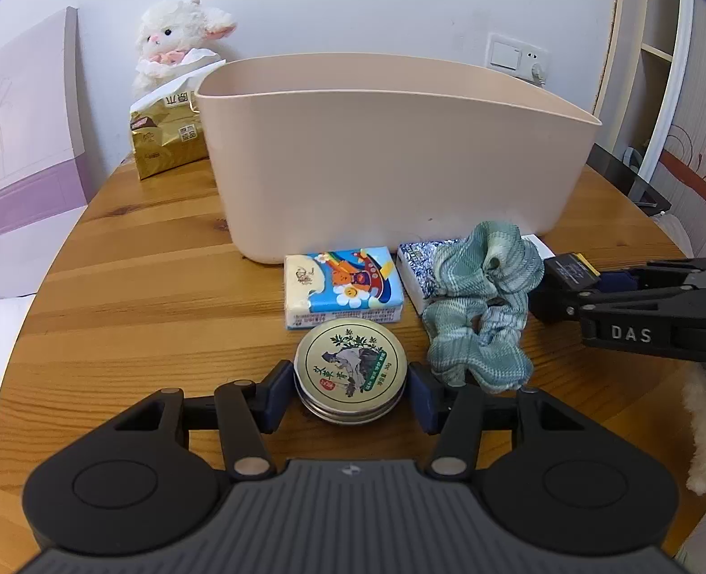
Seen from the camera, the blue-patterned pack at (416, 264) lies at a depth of 7.8 inches.
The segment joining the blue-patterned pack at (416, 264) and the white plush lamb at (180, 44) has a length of 17.6 inches.
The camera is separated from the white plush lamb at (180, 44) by 13.0 inches.
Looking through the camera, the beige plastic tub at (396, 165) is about 6.6 inches away.
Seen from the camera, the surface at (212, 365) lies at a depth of 6.6 inches.
